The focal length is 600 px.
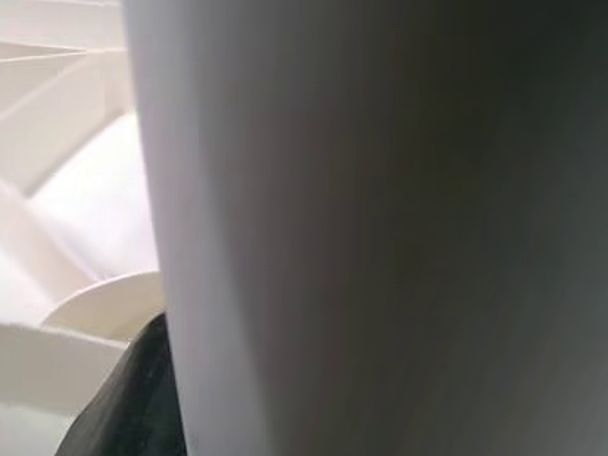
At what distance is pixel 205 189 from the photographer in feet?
0.191

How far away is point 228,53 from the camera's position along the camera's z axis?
0.171 ft

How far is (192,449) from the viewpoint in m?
0.062

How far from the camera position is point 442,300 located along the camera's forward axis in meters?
0.052

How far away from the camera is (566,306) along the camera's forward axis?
5.2 centimetres

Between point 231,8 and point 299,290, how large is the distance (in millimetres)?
25

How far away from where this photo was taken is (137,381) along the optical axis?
6.7cm

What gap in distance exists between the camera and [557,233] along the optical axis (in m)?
0.050

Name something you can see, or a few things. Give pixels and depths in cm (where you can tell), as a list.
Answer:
- white leg [411,231]: 5.0 cm
- round socket [109,306]

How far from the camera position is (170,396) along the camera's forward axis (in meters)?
0.065

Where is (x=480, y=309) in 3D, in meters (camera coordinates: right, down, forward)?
(0.015, 0.007, 0.052)

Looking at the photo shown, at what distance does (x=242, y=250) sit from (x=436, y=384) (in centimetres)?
2.2

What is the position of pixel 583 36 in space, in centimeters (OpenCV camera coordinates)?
(2.1, -1.4, 4.5)

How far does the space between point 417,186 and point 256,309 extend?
20mm

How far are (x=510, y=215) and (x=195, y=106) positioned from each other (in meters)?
0.030
